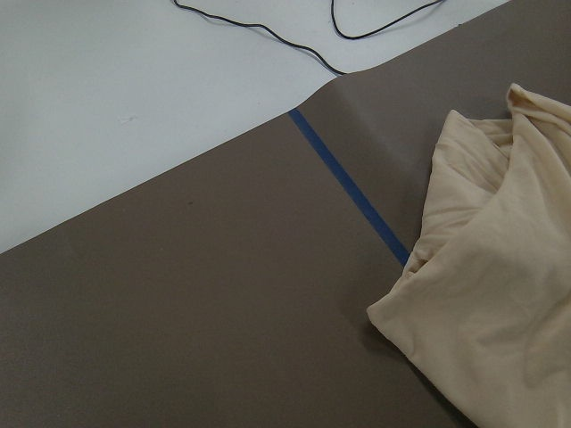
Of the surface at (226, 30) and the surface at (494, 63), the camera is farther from the surface at (226, 30).
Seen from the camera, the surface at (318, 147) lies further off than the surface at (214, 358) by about 3 inches.
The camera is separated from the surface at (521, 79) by 15 inches.
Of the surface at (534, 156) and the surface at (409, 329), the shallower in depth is the surface at (409, 329).
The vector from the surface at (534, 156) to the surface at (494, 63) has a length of 5 inches.
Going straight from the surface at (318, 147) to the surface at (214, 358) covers 8 inches.
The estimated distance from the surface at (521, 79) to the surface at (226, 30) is 16 inches.
